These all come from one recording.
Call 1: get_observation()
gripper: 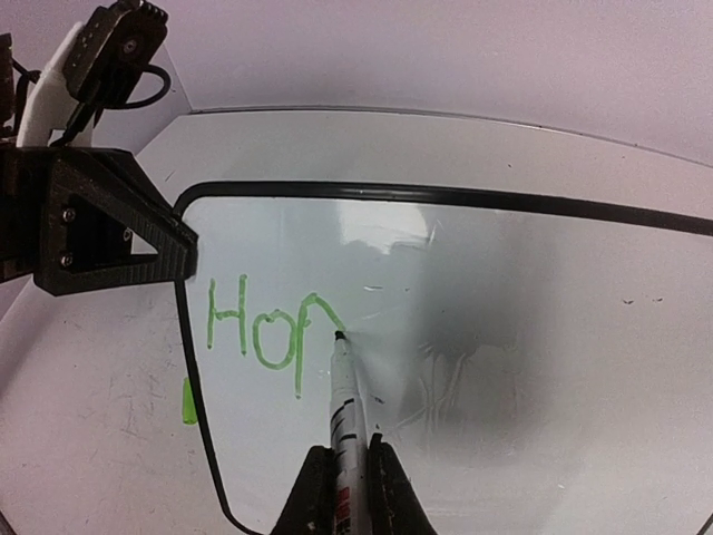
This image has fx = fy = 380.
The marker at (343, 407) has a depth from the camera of 10.7 centimeters.
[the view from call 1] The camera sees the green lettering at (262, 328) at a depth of 14.7 centimeters.
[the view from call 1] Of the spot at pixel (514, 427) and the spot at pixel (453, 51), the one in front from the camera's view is the spot at pixel (514, 427).
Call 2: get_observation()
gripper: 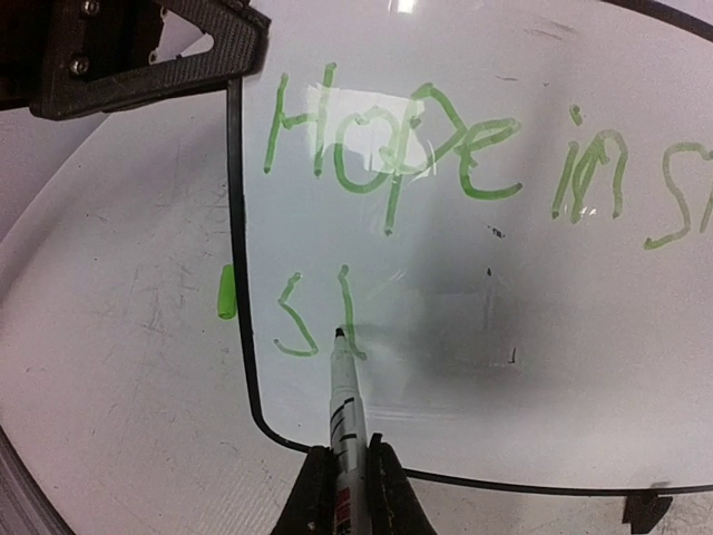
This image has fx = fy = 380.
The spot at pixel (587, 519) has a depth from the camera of 16.1 centimeters.
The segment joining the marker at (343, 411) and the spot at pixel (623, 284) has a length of 10.1 centimeters.
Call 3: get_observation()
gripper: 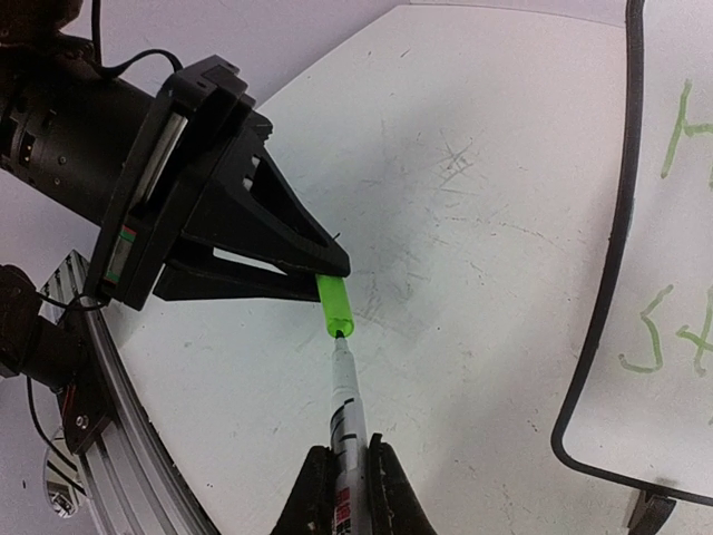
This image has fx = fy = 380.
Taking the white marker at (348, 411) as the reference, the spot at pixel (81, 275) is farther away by 32.7 centimeters.
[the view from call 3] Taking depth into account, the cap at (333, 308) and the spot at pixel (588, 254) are 18.6 centimeters apart.
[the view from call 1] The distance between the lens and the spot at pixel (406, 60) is 51.1 centimeters.
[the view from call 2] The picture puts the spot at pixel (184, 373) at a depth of 25.2 centimeters.
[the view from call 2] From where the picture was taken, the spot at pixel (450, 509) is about 18.3 centimeters away.
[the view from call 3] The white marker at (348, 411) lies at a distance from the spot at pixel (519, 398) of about 14.1 centimeters.
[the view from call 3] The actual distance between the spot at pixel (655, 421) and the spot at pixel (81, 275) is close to 57.6 centimeters.
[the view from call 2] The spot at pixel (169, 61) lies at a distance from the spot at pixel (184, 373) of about 21.5 centimeters.
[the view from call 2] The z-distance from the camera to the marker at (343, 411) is 10.2 centimeters.
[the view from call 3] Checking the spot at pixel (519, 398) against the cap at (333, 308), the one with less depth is the cap at (333, 308).
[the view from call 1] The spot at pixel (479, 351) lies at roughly 13.1 centimeters from the camera.
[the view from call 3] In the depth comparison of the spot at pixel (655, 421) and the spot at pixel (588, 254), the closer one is the spot at pixel (655, 421).
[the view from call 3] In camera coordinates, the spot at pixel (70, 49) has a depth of 9.7 centimeters.
